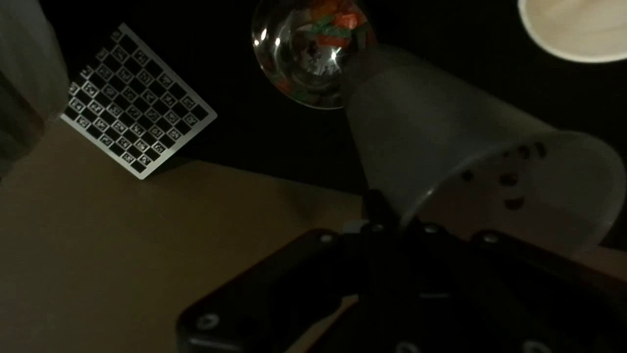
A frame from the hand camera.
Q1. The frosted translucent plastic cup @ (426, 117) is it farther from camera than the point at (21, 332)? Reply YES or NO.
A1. NO

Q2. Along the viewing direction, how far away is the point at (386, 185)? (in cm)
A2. The depth is 15.4cm.

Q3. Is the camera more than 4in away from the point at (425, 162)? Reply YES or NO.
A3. YES

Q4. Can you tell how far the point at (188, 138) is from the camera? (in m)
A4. Approximately 0.551m.

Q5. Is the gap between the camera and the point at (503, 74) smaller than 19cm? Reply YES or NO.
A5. NO

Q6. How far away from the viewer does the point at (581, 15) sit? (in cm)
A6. 22.3cm from the camera.

